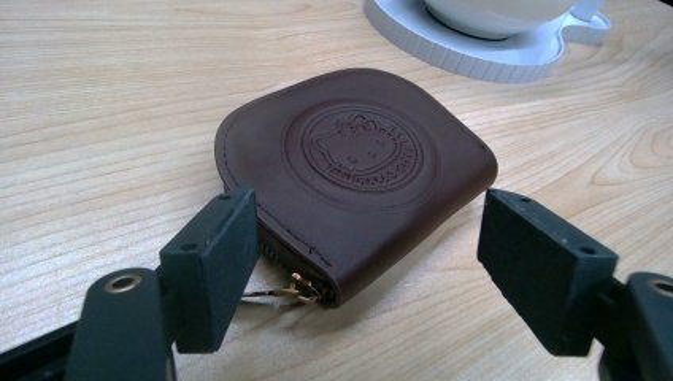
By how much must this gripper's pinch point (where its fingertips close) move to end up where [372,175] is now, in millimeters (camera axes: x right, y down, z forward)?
(4, -13, 19)

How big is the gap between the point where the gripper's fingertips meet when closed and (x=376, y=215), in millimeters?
10

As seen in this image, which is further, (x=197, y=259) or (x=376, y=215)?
(x=376, y=215)

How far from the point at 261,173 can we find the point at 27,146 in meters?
0.10

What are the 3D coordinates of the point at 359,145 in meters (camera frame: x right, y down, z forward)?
(0.009, -0.019, 0.140)

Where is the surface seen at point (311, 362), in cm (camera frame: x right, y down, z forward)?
(-0.8, 5.6, 11.1)

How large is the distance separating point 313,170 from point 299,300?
47 mm

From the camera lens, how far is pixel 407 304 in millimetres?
130

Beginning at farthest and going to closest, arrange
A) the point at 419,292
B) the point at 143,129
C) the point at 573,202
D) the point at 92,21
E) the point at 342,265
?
the point at 92,21
the point at 573,202
the point at 143,129
the point at 419,292
the point at 342,265

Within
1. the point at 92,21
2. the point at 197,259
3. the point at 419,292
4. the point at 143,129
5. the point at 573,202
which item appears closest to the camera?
the point at 197,259

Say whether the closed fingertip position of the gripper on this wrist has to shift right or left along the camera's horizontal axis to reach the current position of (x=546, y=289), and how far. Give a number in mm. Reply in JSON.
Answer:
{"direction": "right", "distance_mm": 35}

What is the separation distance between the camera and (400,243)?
0.12 meters

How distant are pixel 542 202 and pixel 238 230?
162 mm

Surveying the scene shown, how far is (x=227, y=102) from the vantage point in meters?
0.18

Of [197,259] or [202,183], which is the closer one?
[197,259]

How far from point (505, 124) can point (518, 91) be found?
0.05 meters

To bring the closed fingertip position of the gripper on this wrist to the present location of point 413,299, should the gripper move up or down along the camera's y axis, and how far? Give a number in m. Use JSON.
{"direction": "down", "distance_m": 0.034}

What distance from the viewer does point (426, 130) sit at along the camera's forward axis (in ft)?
0.50

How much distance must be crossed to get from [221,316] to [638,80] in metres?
0.39

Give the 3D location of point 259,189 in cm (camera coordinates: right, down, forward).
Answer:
(-2.7, 0.0, 12.0)

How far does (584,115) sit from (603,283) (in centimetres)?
23.1

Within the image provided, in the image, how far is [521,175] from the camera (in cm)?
18.9

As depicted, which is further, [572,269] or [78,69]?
[78,69]

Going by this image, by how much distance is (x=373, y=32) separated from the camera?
263mm

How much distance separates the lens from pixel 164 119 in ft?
0.54

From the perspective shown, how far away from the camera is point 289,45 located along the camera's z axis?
8.97 inches

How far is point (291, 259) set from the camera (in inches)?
4.42
